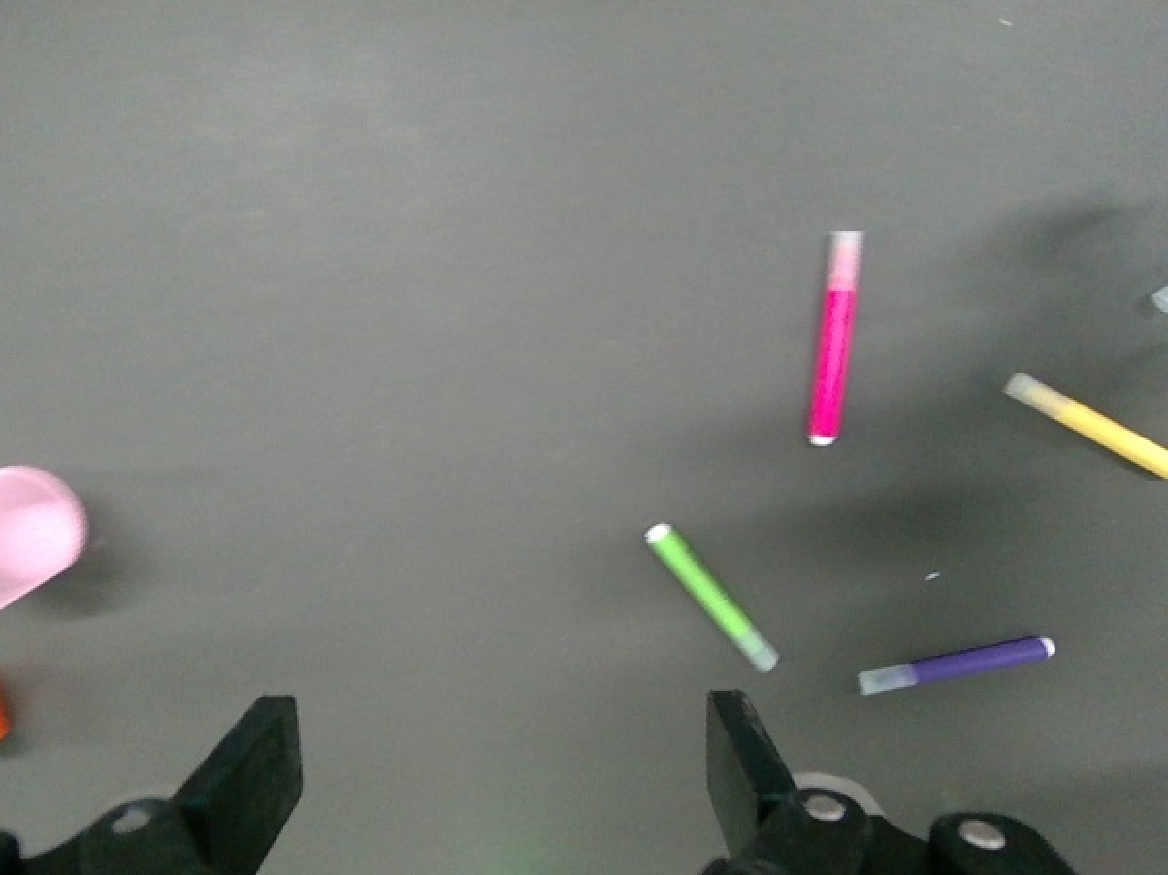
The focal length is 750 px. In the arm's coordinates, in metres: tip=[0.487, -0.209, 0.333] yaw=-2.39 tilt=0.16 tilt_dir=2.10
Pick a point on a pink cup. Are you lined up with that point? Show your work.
Pink cup: at (6, 530)
Where the gripper would land: (554, 434)
Error right in the image ≈ -0.337 m
Error up in the image ≈ -0.043 m
Image right, in the arm's axes = (cos(yaw), sin(yaw)) = (cos(-2.39), sin(-2.39)) = (-0.731, -0.683)
Image up, in the arm's axes = (-sin(yaw), cos(yaw)) = (0.683, -0.731)
Move = error right * image right + error up * image up = -0.337 * (-0.731, -0.683) + (-0.043) * (0.683, -0.731) = (0.217, 0.262) m
New position = tip + move = (0.487, -0.209) + (0.217, 0.262) = (0.704, 0.053) m
Length of the move = sqrt(0.217^2 + 0.262^2) = 0.340 m
Lined up (within 0.02 m)? 0.340 >= 0.02, so no
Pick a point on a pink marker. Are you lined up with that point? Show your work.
Pink marker: at (846, 241)
Where the gripper would land: (554, 434)
Error right in the image ≈ 0.179 m
Error up in the image ≈ 0.117 m
Image right, in the arm's axes = (cos(yaw), sin(yaw)) = (cos(-2.39), sin(-2.39)) = (-0.731, -0.683)
Image up, in the arm's axes = (-sin(yaw), cos(yaw)) = (0.683, -0.731)
Move = error right * image right + error up * image up = 0.179 * (-0.731, -0.683) + 0.117 * (0.683, -0.731) = (-0.051, -0.208) m
New position = tip + move = (0.487, -0.209) + (-0.051, -0.208) = (0.436, -0.417) m
Length of the move = sqrt((-0.051)^2 + (-0.208)^2) = 0.214 m
Lined up (within 0.02 m)? 0.214 >= 0.02, so no
